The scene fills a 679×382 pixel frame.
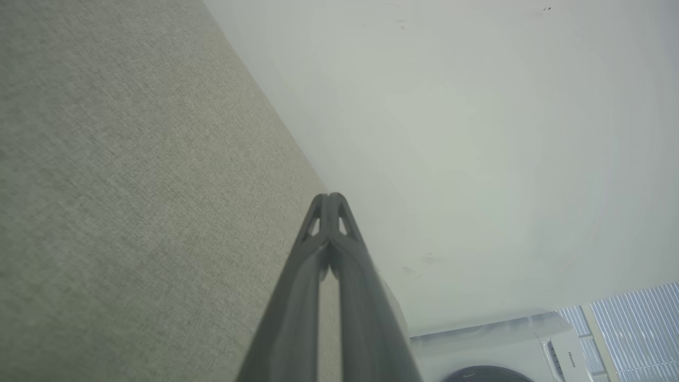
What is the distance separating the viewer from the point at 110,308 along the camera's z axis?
12.8cm

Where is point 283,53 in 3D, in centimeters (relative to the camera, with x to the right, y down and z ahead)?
(-12.0, -27.0, 55.9)

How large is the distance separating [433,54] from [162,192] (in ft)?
1.855

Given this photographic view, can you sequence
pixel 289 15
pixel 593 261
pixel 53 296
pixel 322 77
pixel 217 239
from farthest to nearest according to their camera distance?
pixel 593 261, pixel 322 77, pixel 289 15, pixel 217 239, pixel 53 296

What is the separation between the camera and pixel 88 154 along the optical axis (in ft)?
0.468

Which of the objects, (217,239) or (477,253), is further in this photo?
(477,253)

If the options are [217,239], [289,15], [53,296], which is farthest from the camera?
[289,15]

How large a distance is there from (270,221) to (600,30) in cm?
75.4

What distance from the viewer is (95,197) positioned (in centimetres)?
13.9

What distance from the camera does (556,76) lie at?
22.30 inches

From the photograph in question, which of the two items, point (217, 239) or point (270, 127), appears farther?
point (270, 127)

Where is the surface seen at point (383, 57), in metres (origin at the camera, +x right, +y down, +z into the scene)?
(0.096, -0.261, 0.557)

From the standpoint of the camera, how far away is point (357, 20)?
0.522 meters

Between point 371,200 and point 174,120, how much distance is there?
603mm

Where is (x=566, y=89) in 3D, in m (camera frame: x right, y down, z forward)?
(0.524, -0.205, 0.582)

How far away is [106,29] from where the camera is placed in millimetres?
180

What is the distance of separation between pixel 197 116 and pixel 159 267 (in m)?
0.135

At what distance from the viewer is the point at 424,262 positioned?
898 millimetres

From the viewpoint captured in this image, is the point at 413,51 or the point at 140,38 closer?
the point at 140,38

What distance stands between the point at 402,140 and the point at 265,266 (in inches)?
19.98

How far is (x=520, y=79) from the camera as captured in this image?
57.3 centimetres

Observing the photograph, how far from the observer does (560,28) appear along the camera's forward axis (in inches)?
20.32

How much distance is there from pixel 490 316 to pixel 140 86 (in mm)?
1341
